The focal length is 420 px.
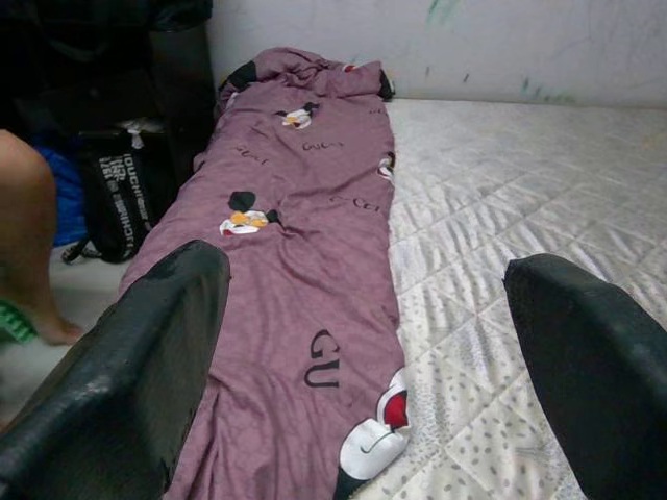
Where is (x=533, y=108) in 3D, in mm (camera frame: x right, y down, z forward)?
(588, -400, 1245)

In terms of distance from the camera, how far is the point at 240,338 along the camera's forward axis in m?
0.527

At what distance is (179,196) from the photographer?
0.831 m

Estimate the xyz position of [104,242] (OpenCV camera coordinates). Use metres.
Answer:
(-0.662, -0.008, 1.233)

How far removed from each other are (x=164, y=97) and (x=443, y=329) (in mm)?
866

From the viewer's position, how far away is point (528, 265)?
0.310 feet

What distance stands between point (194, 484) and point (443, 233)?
53.9 cm

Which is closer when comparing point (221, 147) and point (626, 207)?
point (626, 207)

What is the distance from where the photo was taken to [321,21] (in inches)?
47.65

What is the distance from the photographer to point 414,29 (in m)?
1.207

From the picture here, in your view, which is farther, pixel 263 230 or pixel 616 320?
pixel 263 230

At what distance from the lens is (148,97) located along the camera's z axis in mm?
1021

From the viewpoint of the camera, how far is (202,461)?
0.357 m

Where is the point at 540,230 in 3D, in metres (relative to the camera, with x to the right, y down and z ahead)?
(0.363, -0.025, 0.742)

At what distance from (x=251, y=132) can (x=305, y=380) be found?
26.71 inches

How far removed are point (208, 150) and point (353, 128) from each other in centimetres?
34.7

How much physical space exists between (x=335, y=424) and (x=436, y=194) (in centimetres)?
54.6

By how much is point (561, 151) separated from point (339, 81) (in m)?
0.604

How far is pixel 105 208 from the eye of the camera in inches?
46.25

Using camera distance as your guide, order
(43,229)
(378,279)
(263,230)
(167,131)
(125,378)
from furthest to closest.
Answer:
(167,131)
(43,229)
(263,230)
(378,279)
(125,378)

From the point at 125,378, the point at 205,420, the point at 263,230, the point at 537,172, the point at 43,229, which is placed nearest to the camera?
the point at 125,378

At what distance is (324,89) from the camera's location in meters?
1.184

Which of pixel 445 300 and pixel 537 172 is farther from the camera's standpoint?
pixel 537 172
